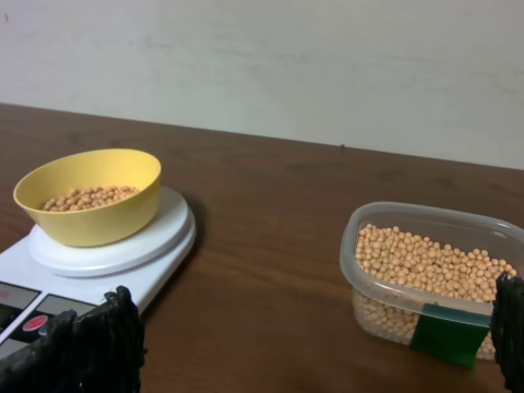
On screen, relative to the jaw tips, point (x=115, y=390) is lower.
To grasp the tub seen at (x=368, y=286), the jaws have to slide right.
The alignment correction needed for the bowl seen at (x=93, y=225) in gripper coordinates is 6.8 inches to the left and 2.7 inches down.
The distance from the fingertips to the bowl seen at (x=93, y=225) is 10.1 inches.
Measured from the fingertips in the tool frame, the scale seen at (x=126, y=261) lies 6.1 inches to the left, 4.1 inches down and 6.9 inches forward.
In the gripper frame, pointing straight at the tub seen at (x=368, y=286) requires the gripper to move down.
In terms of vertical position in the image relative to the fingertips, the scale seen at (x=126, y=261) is further up.
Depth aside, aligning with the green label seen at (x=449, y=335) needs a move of 3.9 inches to the right and 4.8 inches down.
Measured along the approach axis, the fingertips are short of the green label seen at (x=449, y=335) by 4.5 inches.
